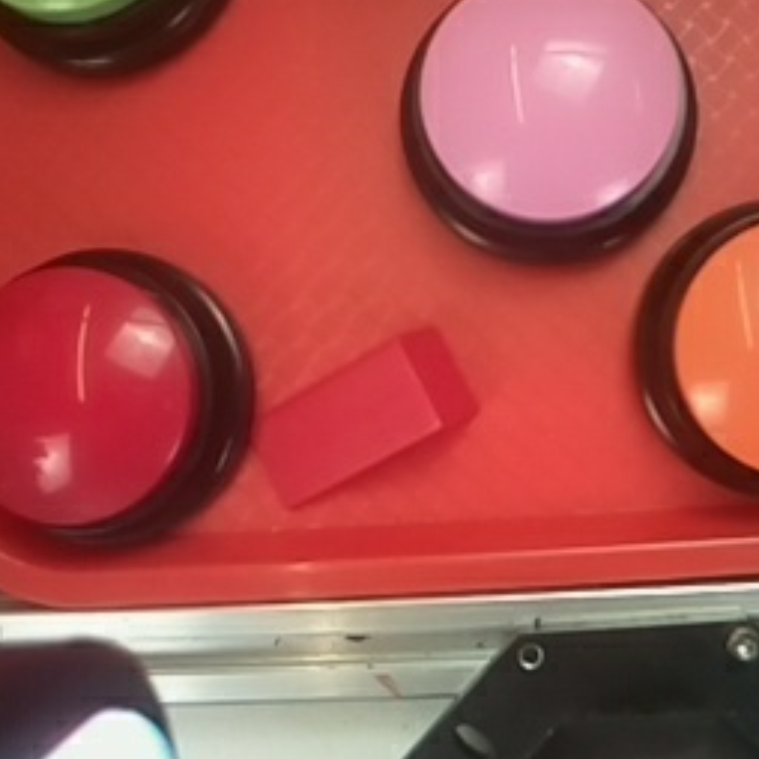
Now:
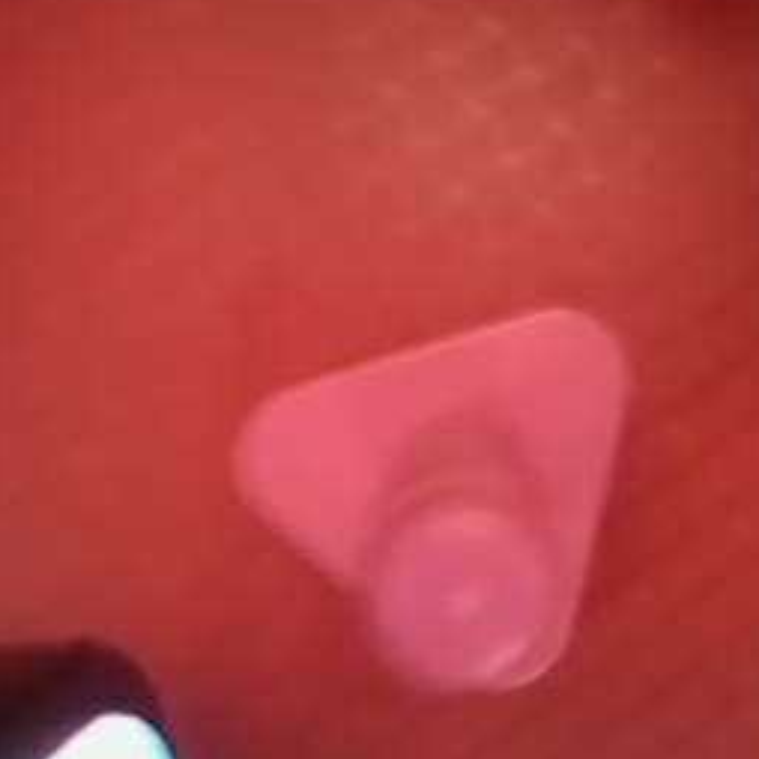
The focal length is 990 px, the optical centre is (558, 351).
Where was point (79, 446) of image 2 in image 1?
out of view
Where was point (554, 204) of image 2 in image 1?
out of view
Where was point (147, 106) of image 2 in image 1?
out of view
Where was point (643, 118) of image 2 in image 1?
out of view
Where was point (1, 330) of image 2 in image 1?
out of view
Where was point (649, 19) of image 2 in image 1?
out of view
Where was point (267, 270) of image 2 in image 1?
out of view
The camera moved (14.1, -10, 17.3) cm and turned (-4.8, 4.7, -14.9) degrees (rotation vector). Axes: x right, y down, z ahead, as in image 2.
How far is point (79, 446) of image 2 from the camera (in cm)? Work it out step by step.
Match in image 1: out of view, so can't triangulate
Depth by eye ≈ 13.0 cm
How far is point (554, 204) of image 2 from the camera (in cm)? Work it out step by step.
Match in image 1: out of view, so can't triangulate
Depth by eye ≈ 13.7 cm
